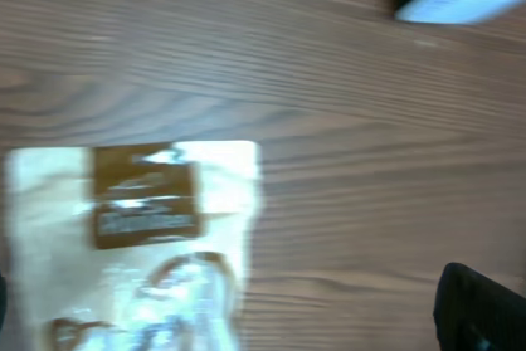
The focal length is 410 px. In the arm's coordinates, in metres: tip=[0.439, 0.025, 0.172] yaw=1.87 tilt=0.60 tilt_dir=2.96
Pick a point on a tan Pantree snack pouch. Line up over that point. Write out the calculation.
Tan Pantree snack pouch: at (130, 218)
Going straight down, the gripper lands at: (134, 214)
Offset right in the picture ≈ -0.003 m
Offset up in the picture ≈ -0.001 m
Picture right, in the arm's axes = (cos(yaw), sin(yaw)) = (cos(1.87), sin(1.87)) = (-0.295, 0.956)
Picture up, in the arm's axes = (-sin(yaw), cos(yaw)) = (-0.956, -0.295)
Move = offset right × picture right + offset up × picture up = -0.003 × (-0.295, 0.956) + (-0.001) × (-0.956, -0.295) = (0.002, -0.003) m
New position = tip + move = (0.439, 0.025) + (0.002, -0.003) = (0.441, 0.022) m
Distance to move = √(0.002² + (-0.003)²) = 0.004 m
Lined up before the move (within 0.02 m)? 0.004 < 0.02, so yes
